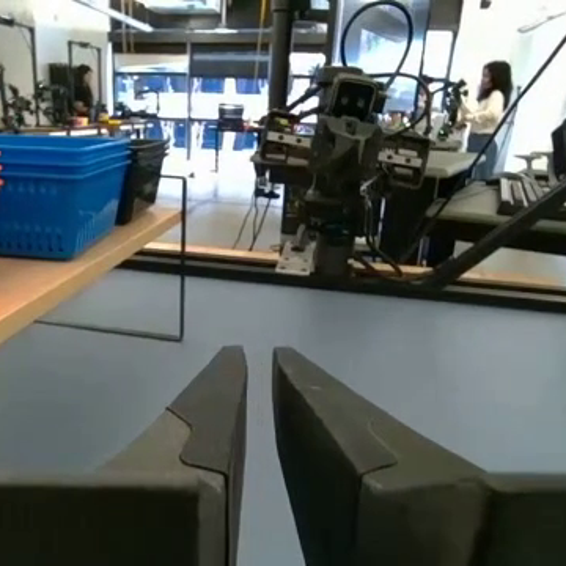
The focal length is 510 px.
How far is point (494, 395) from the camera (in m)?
0.480
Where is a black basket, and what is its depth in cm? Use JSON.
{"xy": [148, 150], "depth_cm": 41.9}
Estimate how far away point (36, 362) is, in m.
0.515
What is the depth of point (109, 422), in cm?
42.0
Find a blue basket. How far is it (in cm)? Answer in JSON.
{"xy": [63, 172], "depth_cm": 30.3}
